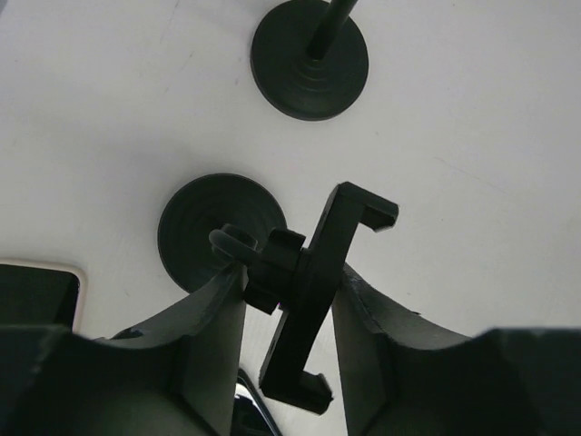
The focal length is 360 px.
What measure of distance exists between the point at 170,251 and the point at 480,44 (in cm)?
38.4

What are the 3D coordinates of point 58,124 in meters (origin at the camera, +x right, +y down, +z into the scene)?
(-0.195, -0.082, 0.293)

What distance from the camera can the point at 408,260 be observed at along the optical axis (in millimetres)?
359

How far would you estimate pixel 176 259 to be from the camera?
30.3cm

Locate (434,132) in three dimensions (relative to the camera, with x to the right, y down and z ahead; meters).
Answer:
(0.146, -0.095, 0.367)

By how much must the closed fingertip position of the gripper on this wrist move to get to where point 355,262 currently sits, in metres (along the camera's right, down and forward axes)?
(0.062, 0.020, 0.197)

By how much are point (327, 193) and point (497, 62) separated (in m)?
0.245

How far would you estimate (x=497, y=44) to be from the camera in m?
0.384

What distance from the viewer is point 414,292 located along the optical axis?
36.0 centimetres

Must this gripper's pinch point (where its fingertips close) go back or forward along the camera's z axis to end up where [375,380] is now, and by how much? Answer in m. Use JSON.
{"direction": "back", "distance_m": 0.084}

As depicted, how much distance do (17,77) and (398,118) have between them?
0.339 meters

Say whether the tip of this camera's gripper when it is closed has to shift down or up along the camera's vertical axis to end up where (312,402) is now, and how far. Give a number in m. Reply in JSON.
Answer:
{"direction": "down", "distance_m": 0.049}

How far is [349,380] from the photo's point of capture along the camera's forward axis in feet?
0.306

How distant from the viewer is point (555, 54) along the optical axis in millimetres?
400

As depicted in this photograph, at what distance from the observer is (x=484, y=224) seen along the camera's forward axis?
1.242ft

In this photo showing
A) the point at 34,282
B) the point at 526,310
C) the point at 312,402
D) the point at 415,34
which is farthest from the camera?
the point at 526,310

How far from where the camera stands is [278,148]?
1.090 feet

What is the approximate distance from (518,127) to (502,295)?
0.608 feet

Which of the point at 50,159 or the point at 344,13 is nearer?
the point at 344,13

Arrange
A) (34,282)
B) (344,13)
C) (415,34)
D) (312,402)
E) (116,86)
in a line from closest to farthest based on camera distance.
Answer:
(312,402) → (344,13) → (34,282) → (116,86) → (415,34)

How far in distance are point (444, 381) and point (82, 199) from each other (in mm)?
322

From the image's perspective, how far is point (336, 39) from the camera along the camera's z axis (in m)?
0.328

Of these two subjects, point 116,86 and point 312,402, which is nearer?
point 312,402

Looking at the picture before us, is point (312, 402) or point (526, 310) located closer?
point (312, 402)

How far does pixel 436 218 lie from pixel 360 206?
0.263 m

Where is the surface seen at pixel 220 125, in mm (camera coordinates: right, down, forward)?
(-66, -88, 321)

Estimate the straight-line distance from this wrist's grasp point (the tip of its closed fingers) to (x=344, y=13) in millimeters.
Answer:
198
